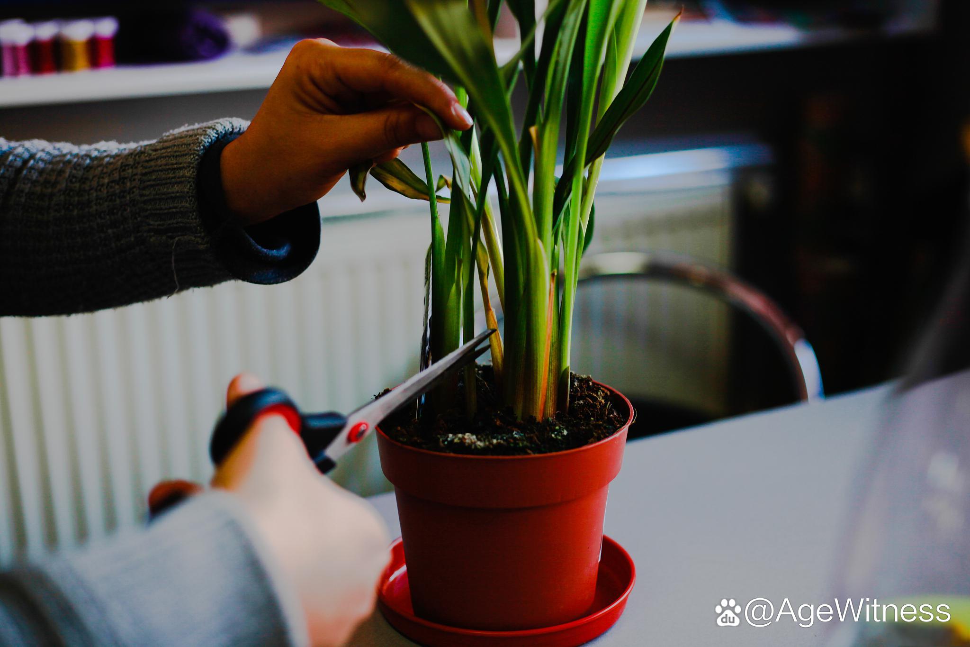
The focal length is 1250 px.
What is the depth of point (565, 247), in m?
0.751
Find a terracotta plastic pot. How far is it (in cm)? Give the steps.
Position in the image: (503, 531)
Opposite edges: (405, 548), (604, 511)
Size in the image = √((604 - 405)² + (548 - 511)²) = 202 px
Actual size ≈ 11.3 cm
Distance from the camera = focal length × actual size / size in the image = 1250 × 11.3 / 202 = 69.9 cm
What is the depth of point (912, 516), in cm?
53.3
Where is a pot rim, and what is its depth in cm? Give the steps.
Position in the image: (525, 455)
Opposite edges: (385, 441), (632, 422)
Size in the image = √((632 - 385)² + (441 - 422)²) = 248 px
Actual size ≈ 14.2 cm
Distance from the camera = focal length × actual size / size in the image = 1250 × 14.2 / 248 = 71.6 cm
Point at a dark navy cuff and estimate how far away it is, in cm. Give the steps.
Position in the image: (260, 240)
Opposite edges: (198, 179), (300, 273)
Size in the image = √((300 - 198)² + (273 - 179)²) = 139 px
Actual size ≈ 9.3 cm
Distance from the camera = focal length × actual size / size in the image = 1250 × 9.3 / 139 = 83.6 cm
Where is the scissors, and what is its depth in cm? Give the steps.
Position in the image: (333, 424)
Opposite edges: (209, 447), (488, 346)
Size in the image = √((488 - 209)² + (447 - 346)²) = 297 px
Actual size ≈ 15.6 cm
Distance from the camera = focal length × actual size / size in the image = 1250 × 15.6 / 297 = 65.7 cm
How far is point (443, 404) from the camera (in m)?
0.740
